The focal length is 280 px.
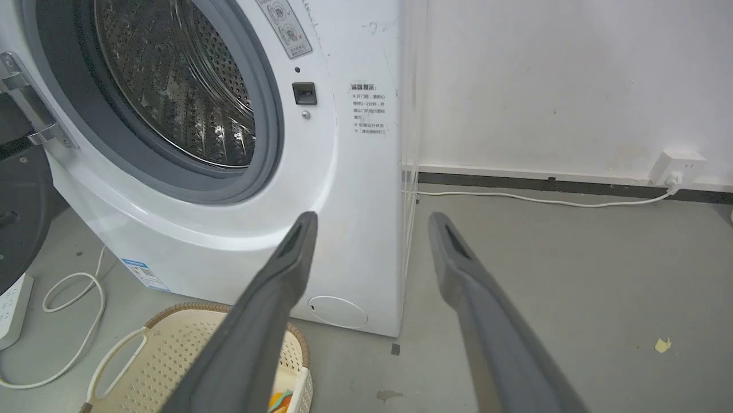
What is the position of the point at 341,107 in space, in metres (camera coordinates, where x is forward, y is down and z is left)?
(0.257, -0.088, 0.021)

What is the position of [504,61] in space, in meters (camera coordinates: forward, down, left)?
(0.666, -0.342, -0.340)

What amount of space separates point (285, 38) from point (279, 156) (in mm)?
132

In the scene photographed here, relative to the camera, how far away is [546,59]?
64.1 cm

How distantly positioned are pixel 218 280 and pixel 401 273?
0.36 metres

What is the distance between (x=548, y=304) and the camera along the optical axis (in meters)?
0.58

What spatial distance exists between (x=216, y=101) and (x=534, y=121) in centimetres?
76.1

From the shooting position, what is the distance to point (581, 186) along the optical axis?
792 millimetres

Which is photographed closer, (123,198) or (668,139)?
(123,198)

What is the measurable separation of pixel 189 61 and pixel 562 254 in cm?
89.4

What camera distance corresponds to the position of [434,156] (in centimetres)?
86.3

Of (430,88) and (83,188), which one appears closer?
(83,188)

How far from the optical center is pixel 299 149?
1.060 ft

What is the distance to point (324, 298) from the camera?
489mm

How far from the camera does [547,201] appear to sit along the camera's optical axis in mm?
800

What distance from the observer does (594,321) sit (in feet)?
1.78

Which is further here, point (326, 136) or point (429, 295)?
point (429, 295)

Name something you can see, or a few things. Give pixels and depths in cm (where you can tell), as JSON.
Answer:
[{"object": "cream basket", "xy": [166, 355], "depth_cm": 47.8}, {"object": "white cable", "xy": [74, 298]}, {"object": "white washing machine", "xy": [349, 189], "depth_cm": 31.6}, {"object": "power strip", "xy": [11, 310]}]
